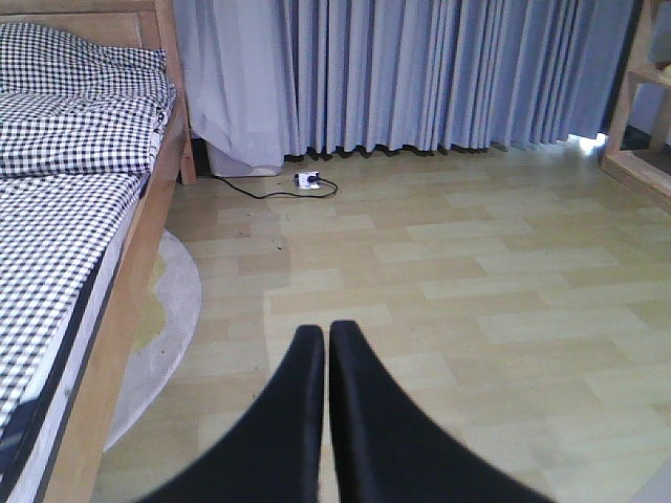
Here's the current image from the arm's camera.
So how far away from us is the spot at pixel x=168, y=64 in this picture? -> 211 centimetres
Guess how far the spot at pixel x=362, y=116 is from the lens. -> 258 centimetres
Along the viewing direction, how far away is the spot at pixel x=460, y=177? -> 246 centimetres
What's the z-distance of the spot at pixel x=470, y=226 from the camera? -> 205 centimetres
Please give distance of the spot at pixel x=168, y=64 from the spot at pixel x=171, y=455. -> 154 centimetres
